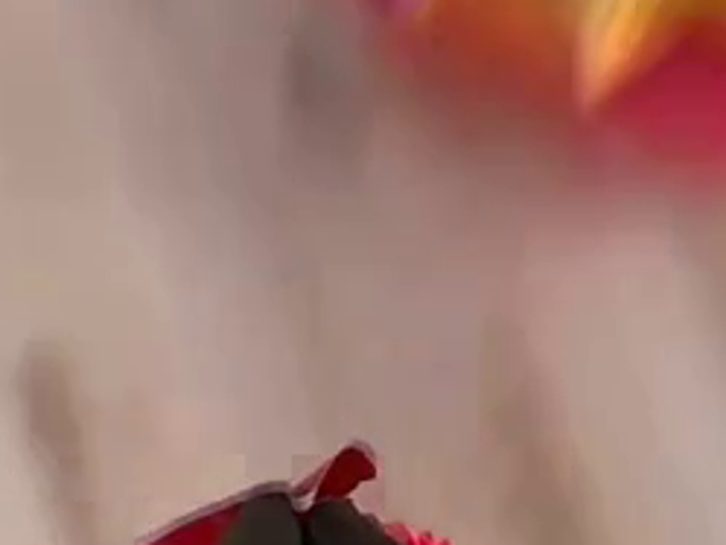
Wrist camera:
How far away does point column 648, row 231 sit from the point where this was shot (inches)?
It's about 9.9 in away.
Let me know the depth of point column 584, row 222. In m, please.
About 0.252 m from the camera.
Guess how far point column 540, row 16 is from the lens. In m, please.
Approximately 0.243 m.
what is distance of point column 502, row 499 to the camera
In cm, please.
Roughly 24.6 cm.
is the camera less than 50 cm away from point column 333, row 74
Yes.
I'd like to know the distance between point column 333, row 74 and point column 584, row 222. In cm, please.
Somewhere around 7.5 cm.
